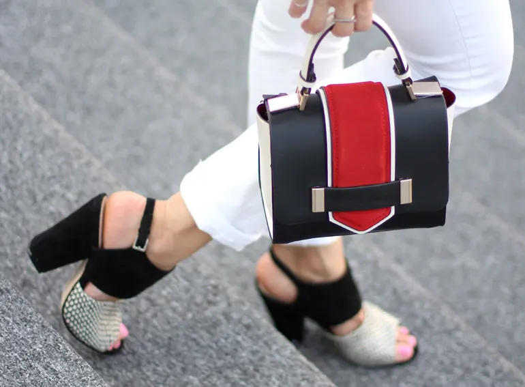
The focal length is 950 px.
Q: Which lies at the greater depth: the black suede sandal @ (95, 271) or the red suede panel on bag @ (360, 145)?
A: the black suede sandal
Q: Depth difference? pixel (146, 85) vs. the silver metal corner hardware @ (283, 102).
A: around 79.5cm
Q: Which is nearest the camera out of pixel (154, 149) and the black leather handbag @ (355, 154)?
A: the black leather handbag @ (355, 154)
